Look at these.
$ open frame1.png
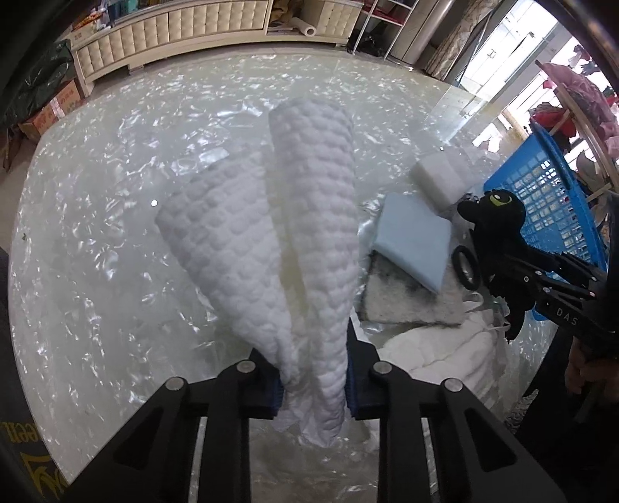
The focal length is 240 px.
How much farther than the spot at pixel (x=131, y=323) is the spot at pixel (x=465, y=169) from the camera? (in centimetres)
Looks like 11 centimeters.
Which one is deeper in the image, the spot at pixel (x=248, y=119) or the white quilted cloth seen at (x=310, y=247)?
The spot at pixel (x=248, y=119), it's more distant.
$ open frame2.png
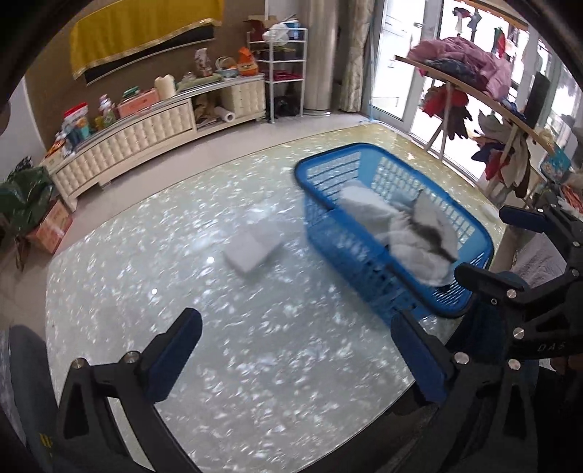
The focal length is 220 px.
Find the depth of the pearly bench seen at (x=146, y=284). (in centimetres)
I'd say 30 centimeters.
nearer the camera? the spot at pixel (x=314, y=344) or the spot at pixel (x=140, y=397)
It looks like the spot at pixel (x=140, y=397) is nearer.
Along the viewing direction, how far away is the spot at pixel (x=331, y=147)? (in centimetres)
Roughly 56 centimeters from the viewpoint.
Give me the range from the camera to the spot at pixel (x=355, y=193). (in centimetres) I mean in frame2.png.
About 26 centimeters.
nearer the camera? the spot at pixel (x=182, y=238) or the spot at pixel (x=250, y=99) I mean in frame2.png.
That's the spot at pixel (x=182, y=238).
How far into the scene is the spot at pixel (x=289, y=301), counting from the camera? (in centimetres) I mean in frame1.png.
Maybe 7 centimeters.
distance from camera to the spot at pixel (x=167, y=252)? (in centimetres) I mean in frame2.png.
Estimated at 34 centimeters.
